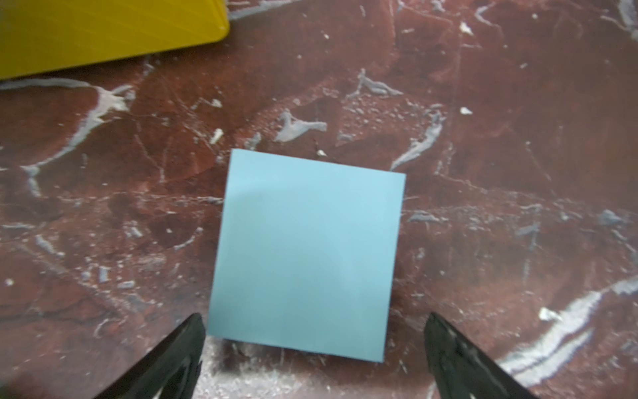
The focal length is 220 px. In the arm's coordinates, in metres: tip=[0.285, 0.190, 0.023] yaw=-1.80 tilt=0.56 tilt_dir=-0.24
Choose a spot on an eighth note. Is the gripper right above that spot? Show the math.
Eighth note: pixel (307, 256)
Spot straight below the gripper: (314, 321)
Gap right in the picture ≈ -0.004 m
Gap up in the picture ≈ 0.026 m
Picture right, in the arm's axes = (cos(yaw), sin(yaw)) = (cos(-1.80), sin(-1.80)) = (-0.227, -0.974)
Picture up, in the arm's axes = (-sin(yaw), cos(yaw)) = (0.974, -0.227)
Move = gap right · picture right + gap up · picture up = -0.004 · (-0.227, -0.974) + 0.026 · (0.974, -0.227) = (0.026, -0.002) m
New position = tip + move = (0.285, 0.190) + (0.026, -0.002) = (0.311, 0.188) m
Distance to move = √(0.026² + (-0.002)²) = 0.026 m
Lined up (within 0.02 m)? 0.026 ≥ 0.02, so no
